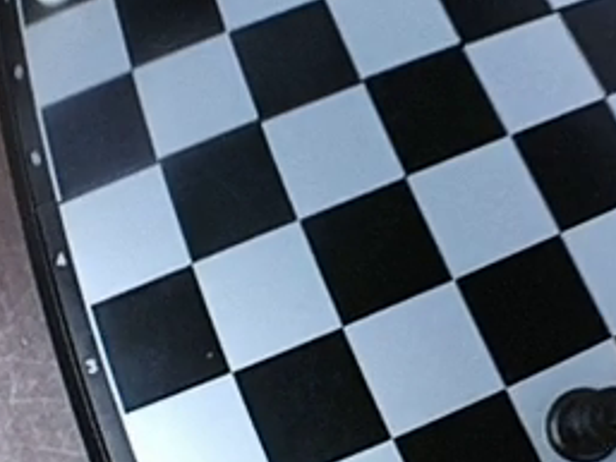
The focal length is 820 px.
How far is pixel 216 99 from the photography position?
23.5cm

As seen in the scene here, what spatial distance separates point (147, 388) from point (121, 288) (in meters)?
0.03

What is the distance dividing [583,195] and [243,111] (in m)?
0.10

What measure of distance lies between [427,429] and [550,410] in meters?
0.03

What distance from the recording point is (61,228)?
230 millimetres

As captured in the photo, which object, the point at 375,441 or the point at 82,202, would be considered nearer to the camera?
the point at 375,441

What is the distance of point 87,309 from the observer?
221 mm

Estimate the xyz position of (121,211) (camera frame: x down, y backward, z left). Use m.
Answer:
(-0.005, -0.229, 0.053)

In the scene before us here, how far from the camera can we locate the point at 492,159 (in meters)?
0.22

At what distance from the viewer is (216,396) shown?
210 millimetres

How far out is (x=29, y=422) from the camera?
23.0 centimetres

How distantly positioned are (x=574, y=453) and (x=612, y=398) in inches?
0.68

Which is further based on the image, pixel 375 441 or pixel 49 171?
pixel 49 171

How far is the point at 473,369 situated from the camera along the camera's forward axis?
203mm

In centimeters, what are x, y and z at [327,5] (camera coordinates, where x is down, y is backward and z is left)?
(-6.8, -24.1, -0.5)

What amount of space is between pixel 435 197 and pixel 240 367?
6.9 centimetres

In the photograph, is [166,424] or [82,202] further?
[82,202]

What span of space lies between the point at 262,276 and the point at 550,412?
82mm

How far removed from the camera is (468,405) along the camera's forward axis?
0.20 metres

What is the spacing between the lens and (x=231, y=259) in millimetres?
220

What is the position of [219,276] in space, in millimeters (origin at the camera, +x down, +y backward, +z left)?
(12, -219, 24)
